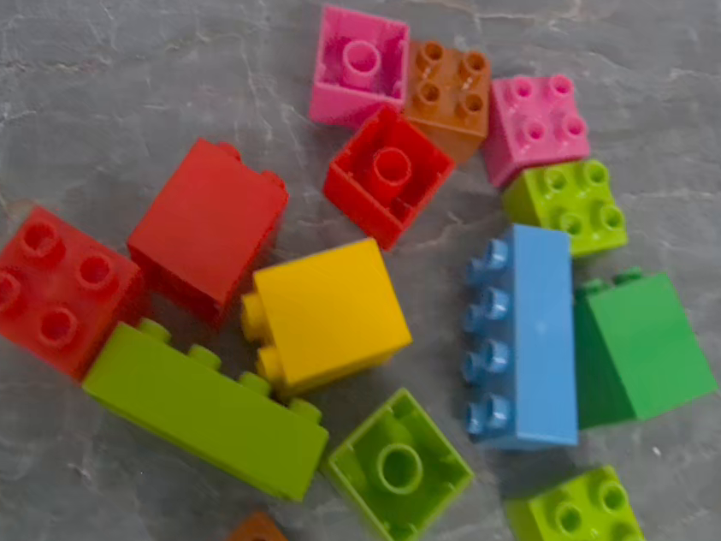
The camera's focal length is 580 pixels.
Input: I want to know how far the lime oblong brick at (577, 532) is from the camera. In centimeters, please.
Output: 16.9 cm
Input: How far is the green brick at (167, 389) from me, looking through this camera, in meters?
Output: 0.151 m
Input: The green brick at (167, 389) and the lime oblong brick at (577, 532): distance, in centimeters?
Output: 12.4 cm
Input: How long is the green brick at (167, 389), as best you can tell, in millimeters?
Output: 63 mm
